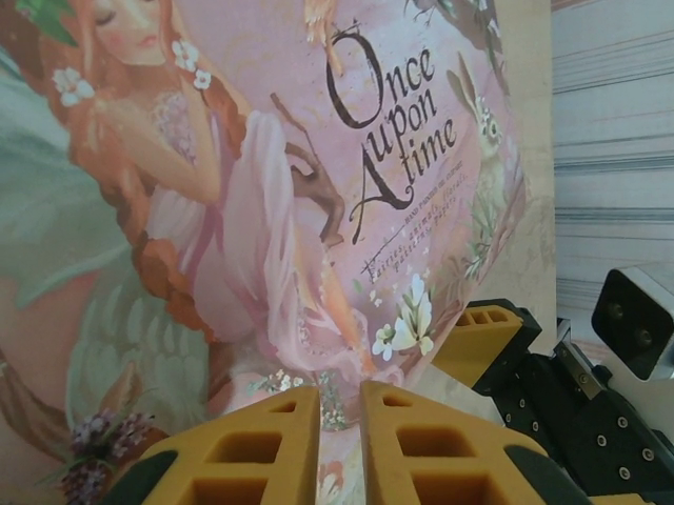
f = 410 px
the depth at point column 319, row 469 (cm)?
Around 12.0 centimeters.

Can you tell how far point column 116, row 99 is from the camera (cm)?
Maybe 7.3 centimeters.

I want to know how far point column 328, row 59 is from the camera. Measure in cm.
It's 11.2 centimeters away.

